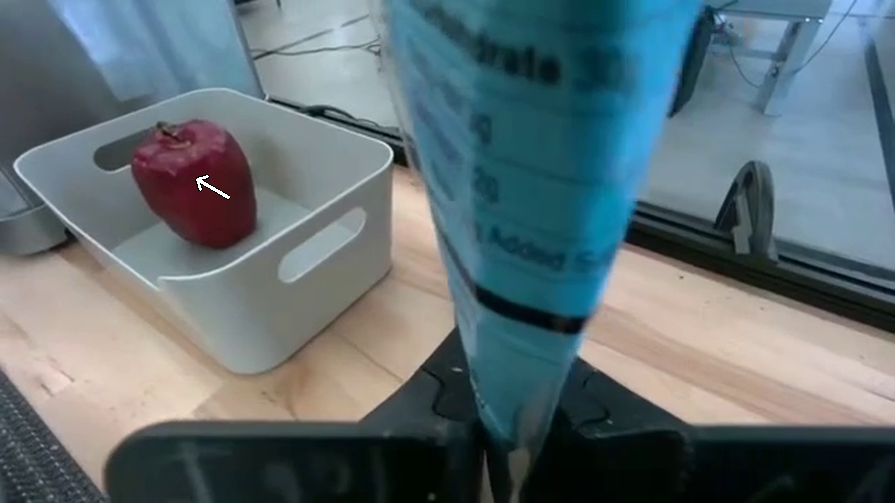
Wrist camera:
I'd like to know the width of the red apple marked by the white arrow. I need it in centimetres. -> 6.6 centimeters
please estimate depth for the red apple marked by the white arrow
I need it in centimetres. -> 27.2 centimeters
